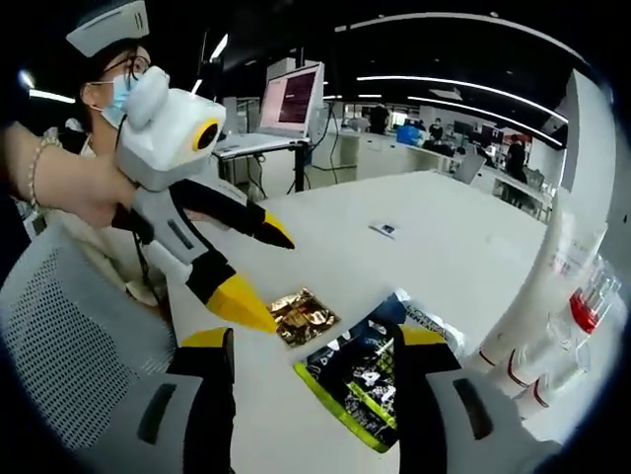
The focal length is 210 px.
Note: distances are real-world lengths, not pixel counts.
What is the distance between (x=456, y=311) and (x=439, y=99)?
238.84 inches

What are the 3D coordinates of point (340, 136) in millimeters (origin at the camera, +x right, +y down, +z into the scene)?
(489, -1742, 3294)

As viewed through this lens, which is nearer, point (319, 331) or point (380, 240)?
point (319, 331)

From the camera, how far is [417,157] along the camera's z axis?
7.454ft

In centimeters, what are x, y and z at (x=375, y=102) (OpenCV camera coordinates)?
(171.7, -370.1, 466.1)

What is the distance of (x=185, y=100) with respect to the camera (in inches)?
3.74

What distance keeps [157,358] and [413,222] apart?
1.610 ft

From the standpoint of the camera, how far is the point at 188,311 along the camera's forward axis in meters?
0.208

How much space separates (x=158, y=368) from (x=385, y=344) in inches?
8.82

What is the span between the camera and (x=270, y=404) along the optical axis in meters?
0.130

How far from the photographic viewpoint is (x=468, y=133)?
11.482ft

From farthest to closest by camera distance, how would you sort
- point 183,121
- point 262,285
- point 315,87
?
point 315,87
point 262,285
point 183,121

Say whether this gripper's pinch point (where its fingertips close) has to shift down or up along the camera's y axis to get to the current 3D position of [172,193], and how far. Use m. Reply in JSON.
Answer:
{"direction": "up", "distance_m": 0.088}

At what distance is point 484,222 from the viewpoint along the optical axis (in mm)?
440

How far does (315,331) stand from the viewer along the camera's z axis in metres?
0.200

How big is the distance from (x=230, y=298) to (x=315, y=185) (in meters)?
2.966

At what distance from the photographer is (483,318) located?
190 millimetres

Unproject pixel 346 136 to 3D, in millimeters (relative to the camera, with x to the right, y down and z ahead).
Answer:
(584, -1723, 3247)

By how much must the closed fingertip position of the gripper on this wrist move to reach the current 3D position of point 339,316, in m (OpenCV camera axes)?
(0.019, 0.031, 0.089)

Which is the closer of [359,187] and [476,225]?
[476,225]

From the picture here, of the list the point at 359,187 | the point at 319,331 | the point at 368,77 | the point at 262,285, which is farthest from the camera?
the point at 368,77

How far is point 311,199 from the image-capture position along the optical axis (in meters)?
0.503

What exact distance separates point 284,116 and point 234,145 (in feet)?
0.677

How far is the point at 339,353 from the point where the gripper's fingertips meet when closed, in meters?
0.073

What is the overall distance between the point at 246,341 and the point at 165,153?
18.0 cm

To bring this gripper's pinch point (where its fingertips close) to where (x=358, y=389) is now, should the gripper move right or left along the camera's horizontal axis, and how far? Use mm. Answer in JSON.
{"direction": "right", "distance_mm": 28}

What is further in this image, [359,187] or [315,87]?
[359,187]
